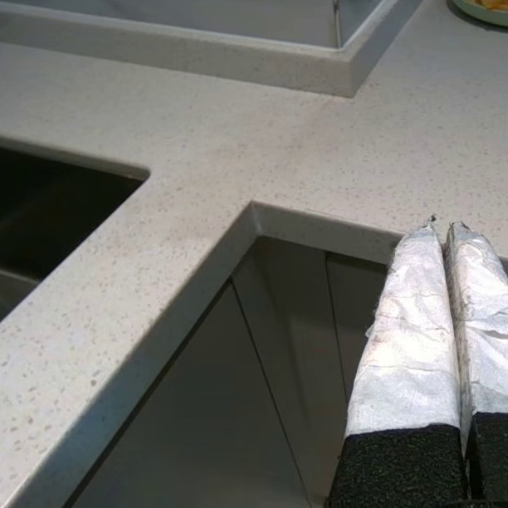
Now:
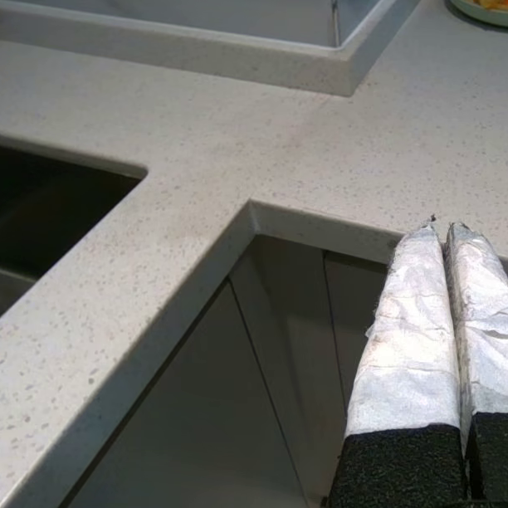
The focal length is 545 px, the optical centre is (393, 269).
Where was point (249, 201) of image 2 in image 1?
[251, 202]
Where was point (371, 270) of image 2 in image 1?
[372, 271]
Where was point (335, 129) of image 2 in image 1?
[337, 130]
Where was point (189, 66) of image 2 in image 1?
[191, 68]
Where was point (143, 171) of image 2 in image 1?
[145, 173]
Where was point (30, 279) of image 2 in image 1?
[33, 281]
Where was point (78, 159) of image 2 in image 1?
[81, 161]
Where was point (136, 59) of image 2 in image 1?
[138, 61]
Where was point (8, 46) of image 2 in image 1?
[11, 48]
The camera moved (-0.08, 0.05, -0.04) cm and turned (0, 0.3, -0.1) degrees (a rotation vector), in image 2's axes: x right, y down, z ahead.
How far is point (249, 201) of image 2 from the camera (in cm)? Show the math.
Match in image 1: (251, 202)
Lens distortion: small
Without the rotation = (251, 202) rotated by (0, -0.3, 0.1) degrees = (248, 202)
Parallax in x = 248 − 249 = -1 px, too small to triangulate
Depth ≈ 46.0 cm
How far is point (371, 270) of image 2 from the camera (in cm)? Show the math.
Match in image 1: (372, 271)
Lens distortion: small
Without the rotation = (372, 271) rotated by (0, -0.3, 0.1) degrees = (369, 271)
Parallax in x = 369 − 371 = -2 px, too small to triangulate
Depth ≈ 49.5 cm
